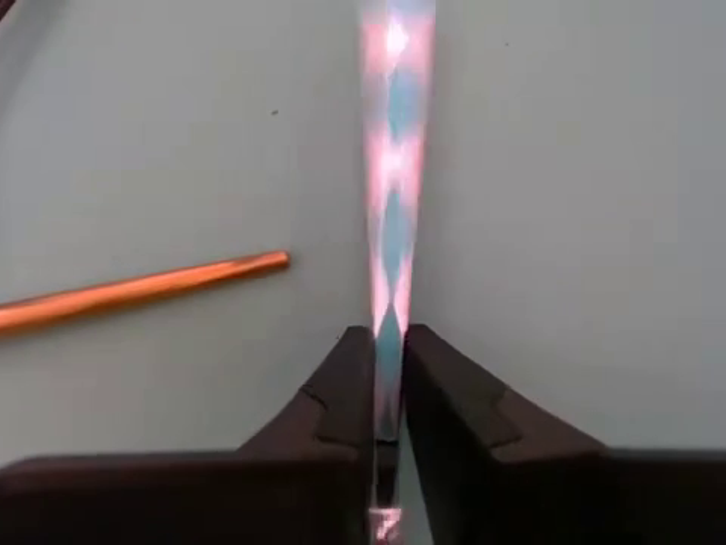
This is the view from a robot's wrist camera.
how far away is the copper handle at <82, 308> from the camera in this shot 10.7 centimetres
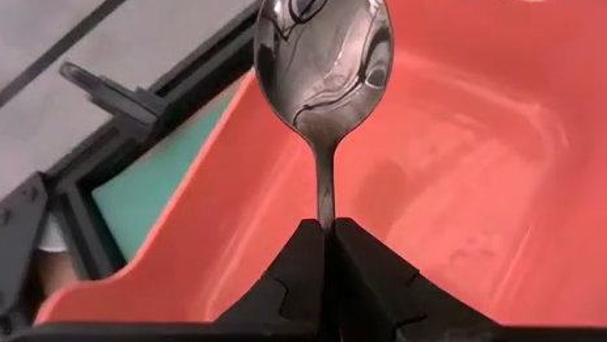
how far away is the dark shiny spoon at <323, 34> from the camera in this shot 11.5 centimetres
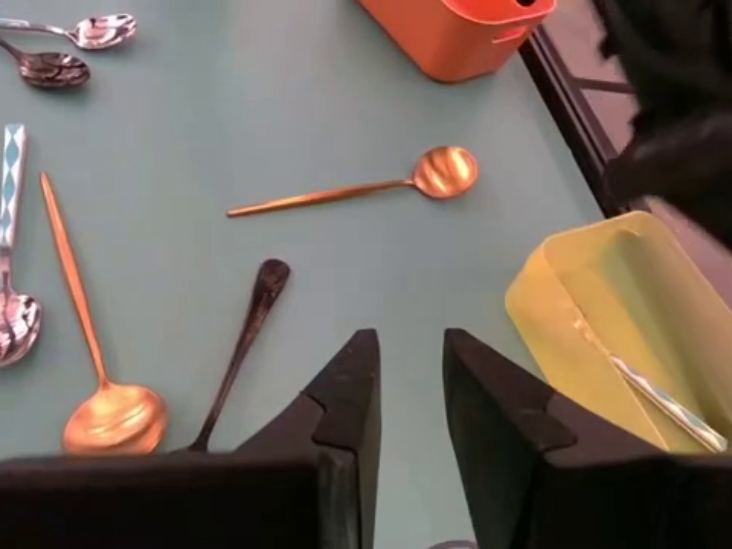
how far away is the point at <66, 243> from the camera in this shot 30.4 centimetres
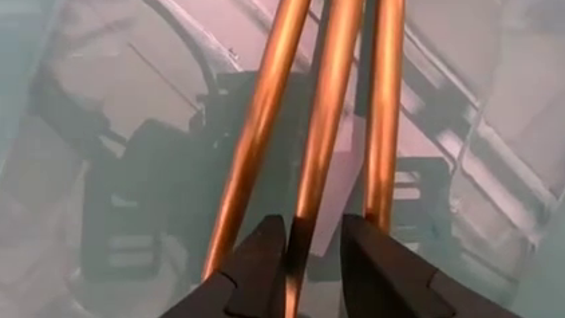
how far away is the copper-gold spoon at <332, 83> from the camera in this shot 11.1 centimetres
